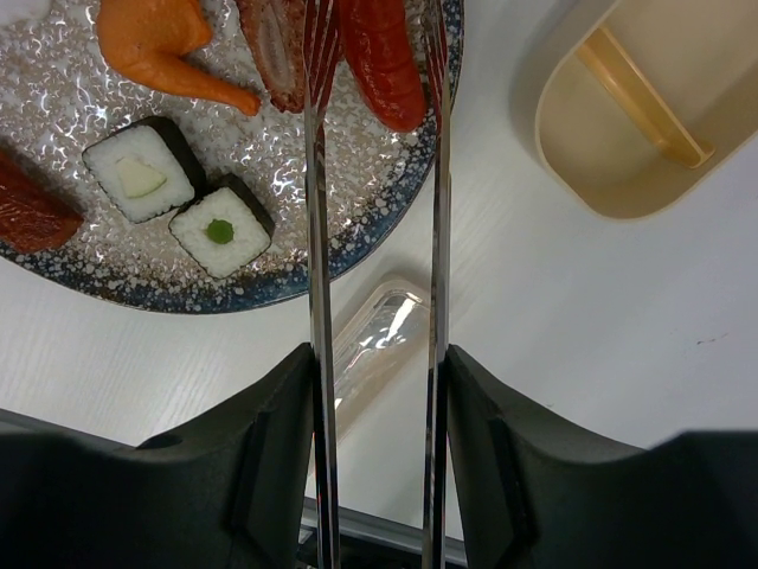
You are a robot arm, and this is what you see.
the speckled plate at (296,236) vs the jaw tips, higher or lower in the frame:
higher
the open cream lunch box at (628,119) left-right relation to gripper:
right
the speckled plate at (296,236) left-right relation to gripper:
left
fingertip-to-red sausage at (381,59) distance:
129 millimetres
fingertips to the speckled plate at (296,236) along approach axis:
113 millimetres
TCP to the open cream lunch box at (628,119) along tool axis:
151 millimetres
